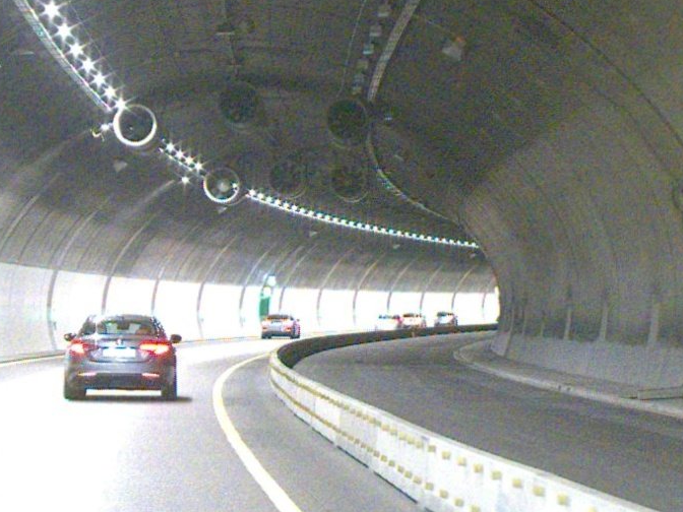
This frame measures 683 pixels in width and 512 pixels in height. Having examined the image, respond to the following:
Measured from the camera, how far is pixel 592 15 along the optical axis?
193ft

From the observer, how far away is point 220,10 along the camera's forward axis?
7813cm

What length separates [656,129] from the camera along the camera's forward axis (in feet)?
213

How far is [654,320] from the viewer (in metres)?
75.4

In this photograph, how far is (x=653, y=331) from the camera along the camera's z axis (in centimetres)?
7490

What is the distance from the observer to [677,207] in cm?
6881
